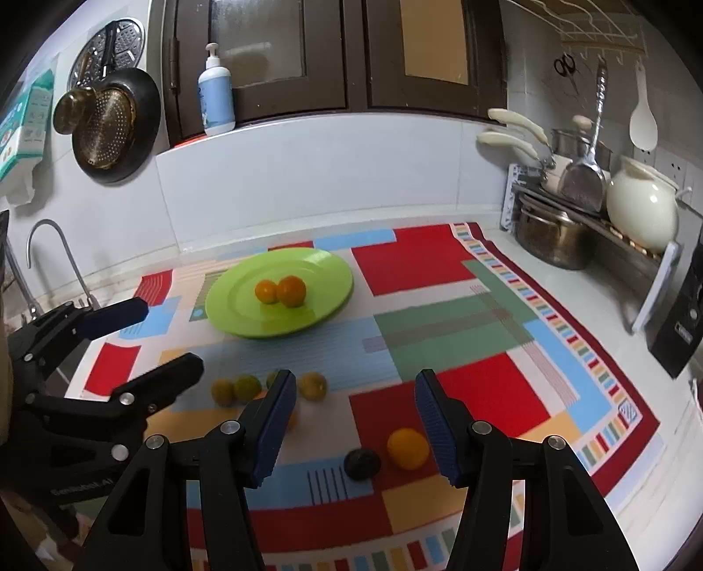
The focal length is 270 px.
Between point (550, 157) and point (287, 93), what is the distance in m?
0.53

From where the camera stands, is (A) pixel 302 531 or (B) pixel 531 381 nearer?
(A) pixel 302 531

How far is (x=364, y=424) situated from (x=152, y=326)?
35.8 centimetres

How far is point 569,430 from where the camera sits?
0.18 m

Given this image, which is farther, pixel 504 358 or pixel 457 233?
pixel 457 233

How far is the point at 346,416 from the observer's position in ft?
0.76

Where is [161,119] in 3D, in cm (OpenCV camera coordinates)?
(-36.9, -34.6, 32.2)

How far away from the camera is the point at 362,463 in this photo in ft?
0.58

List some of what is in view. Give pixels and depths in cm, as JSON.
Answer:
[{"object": "green plate", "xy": [229, 308], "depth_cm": 35.1}, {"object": "small orange", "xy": [407, 448], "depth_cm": 17.9}]

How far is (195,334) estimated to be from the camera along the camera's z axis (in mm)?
324

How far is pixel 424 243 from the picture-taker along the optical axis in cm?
49.1

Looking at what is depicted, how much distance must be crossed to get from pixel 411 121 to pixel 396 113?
48 millimetres

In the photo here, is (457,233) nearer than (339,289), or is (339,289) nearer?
(339,289)

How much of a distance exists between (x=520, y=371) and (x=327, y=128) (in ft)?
1.51

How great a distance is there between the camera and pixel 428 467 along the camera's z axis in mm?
186

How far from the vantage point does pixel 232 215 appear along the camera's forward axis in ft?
1.46

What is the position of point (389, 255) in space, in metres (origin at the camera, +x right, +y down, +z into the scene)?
(0.058, -0.082, 0.466)

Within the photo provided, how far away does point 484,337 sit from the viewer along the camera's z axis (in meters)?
0.30
